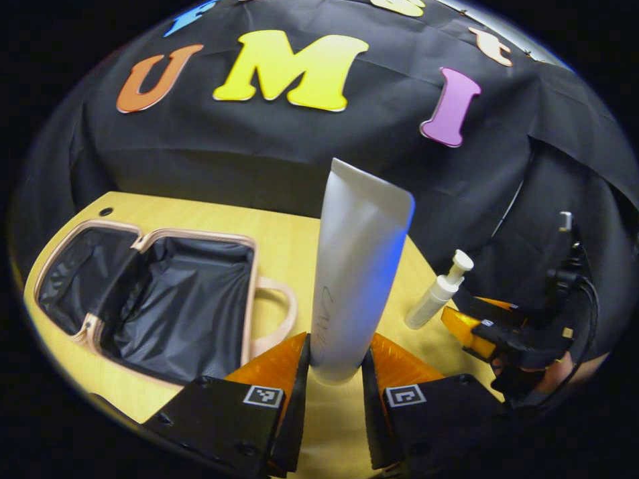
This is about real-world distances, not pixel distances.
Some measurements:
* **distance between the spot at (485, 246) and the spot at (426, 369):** 84.0cm
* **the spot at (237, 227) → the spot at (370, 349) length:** 46.8cm
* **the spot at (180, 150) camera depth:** 44.5cm
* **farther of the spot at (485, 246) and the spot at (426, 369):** The spot at (485, 246)
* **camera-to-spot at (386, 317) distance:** 35.3cm
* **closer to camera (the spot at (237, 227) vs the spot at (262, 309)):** The spot at (262, 309)
